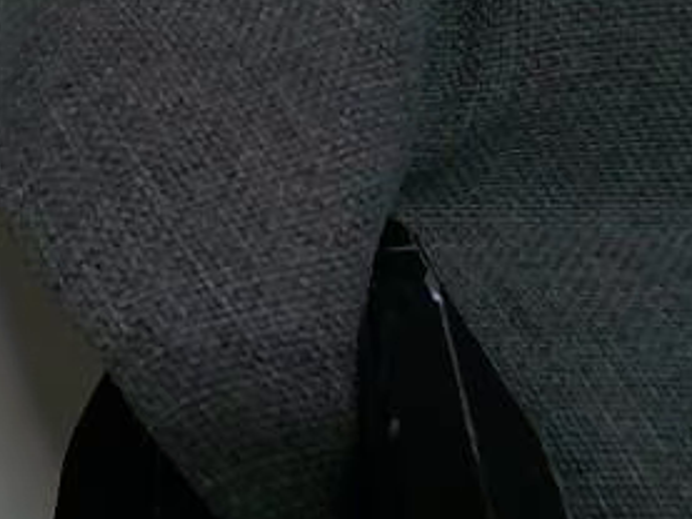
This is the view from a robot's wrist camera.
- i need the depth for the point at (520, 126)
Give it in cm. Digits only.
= 11.5
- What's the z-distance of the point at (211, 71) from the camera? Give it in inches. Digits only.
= 3.5
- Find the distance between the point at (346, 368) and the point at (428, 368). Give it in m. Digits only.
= 0.006
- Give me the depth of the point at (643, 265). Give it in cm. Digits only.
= 11.5
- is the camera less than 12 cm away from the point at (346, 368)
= Yes.
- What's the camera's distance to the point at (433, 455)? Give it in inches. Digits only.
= 3.0
